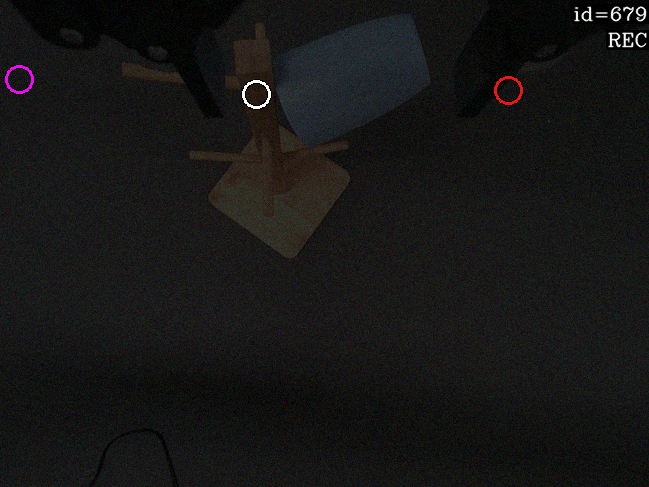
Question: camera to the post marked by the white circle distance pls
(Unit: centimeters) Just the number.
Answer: 30

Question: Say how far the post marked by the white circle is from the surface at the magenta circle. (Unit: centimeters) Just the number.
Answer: 55

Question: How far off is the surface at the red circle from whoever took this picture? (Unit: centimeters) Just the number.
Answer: 64

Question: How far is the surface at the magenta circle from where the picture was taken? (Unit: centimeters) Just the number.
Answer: 61

